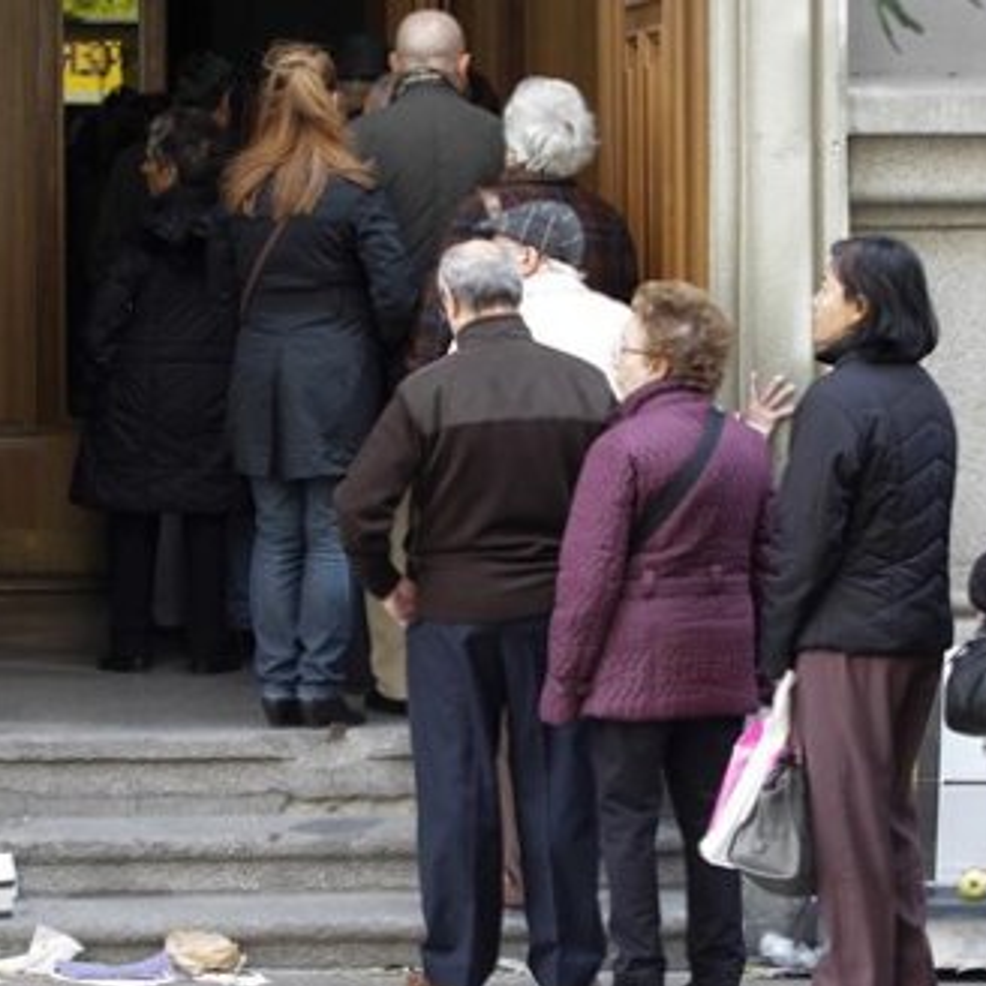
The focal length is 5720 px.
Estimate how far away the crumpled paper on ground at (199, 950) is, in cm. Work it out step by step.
Endpoints: (165, 952), (244, 952)
Real size: about 19.6 cm
Size in pixels = 244 - 165 = 79 px
Depth = focal length * real size / size in pixels = 5720 * 19.6 / 79 = 1419.1 cm
